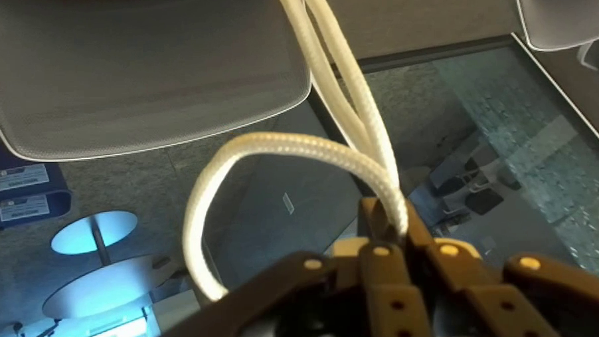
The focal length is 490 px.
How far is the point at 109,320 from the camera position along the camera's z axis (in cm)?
457.2

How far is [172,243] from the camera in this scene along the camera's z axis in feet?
13.519

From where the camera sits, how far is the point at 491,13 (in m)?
3.478

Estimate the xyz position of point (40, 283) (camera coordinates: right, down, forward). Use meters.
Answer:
(-1.920, 0.853, 3.624)

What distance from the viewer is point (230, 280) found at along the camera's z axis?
4.571 m

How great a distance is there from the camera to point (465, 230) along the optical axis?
4180 millimetres

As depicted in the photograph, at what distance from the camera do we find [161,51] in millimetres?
741

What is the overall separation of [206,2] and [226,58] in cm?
10.1

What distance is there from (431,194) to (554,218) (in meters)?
1.106

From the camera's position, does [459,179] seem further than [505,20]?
Yes

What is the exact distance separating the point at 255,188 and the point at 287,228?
424mm

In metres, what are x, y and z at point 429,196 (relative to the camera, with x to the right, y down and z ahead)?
(1.183, 0.253, 4.424)

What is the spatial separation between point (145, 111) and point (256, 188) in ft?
10.243

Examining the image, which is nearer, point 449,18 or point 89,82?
point 89,82

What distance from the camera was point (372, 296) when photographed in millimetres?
101

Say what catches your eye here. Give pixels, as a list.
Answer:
- cream rope (285, 143)

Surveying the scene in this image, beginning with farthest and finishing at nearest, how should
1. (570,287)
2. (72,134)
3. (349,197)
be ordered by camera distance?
(349,197)
(72,134)
(570,287)

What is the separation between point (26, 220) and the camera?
7.626 feet
